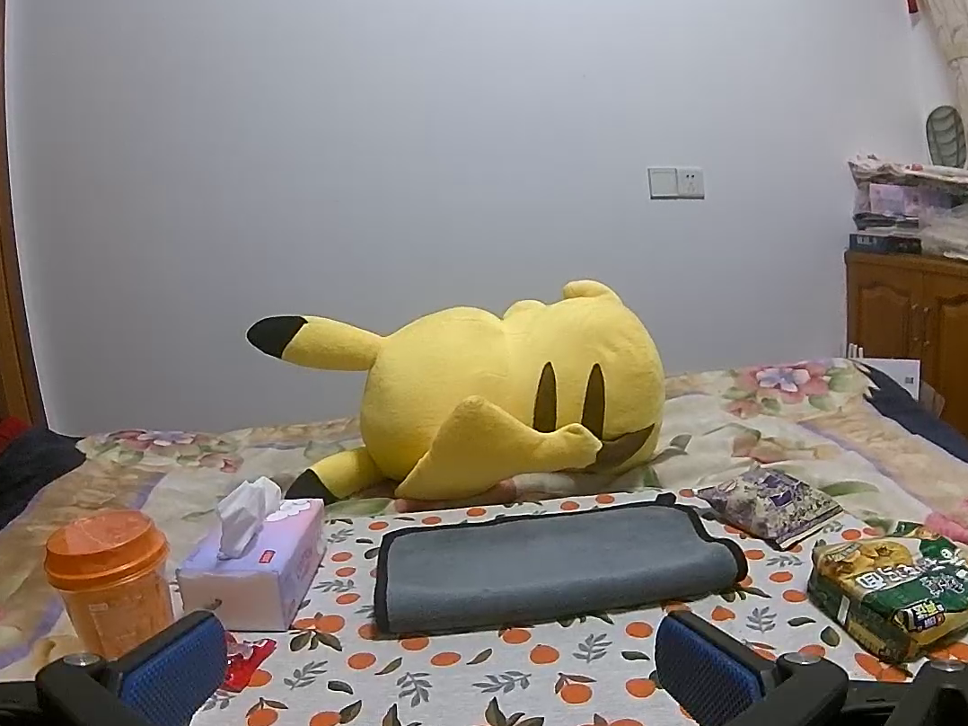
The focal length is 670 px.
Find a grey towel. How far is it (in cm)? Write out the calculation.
Position in the image: (552, 567)
Edges: (375, 588), (731, 541)
Apparent size = √((731 - 375)² + (588 - 541)²) = 359 px
Real size ≈ 29.4 cm
Depth = focal length · real size / apparent size = 670 · 29.4 / 359 = 54.9 cm
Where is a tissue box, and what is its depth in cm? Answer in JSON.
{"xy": [254, 567], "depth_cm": 49.6}
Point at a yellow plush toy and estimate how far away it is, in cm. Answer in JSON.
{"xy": [510, 402], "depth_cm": 77.9}
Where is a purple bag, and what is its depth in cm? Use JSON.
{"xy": [770, 503], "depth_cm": 59.0}
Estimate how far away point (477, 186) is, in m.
1.71
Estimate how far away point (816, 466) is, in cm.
76.1
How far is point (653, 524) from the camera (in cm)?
61.5
